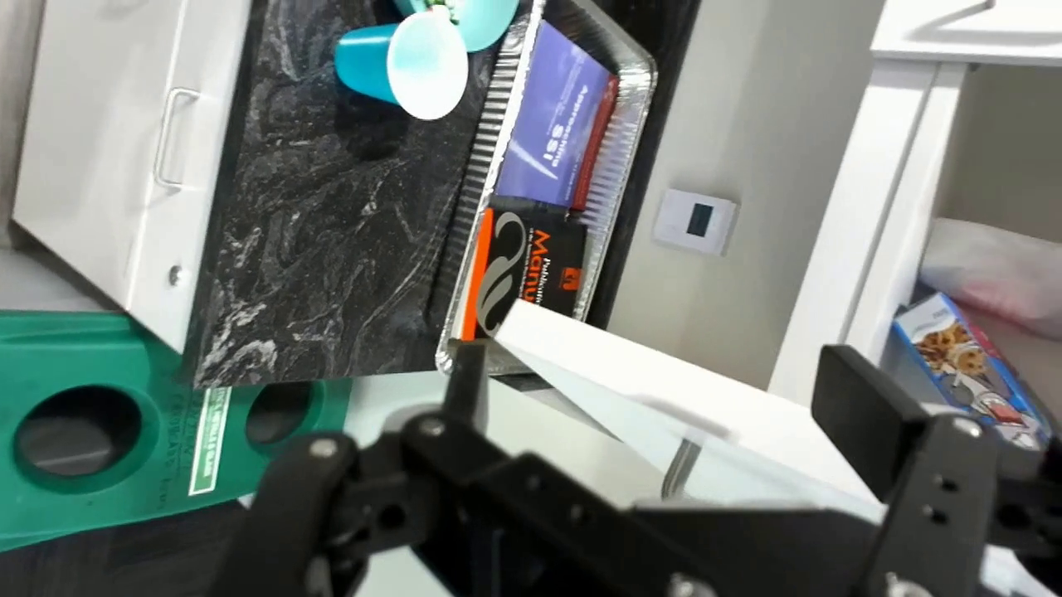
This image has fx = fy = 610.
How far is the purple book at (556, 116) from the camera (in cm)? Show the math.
Real size ~ 22.3 cm
Opposite edges: (534, 199), (576, 45)
Size in the image = sqrt((576 - 534)**2 + (199 - 45)**2) = 160 px
Depth = focal length * real size / size in the image = 610 * 22.3 / 160 = 85.0 cm
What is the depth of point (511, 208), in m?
0.887
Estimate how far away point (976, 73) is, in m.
0.529
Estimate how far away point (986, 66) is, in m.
0.535
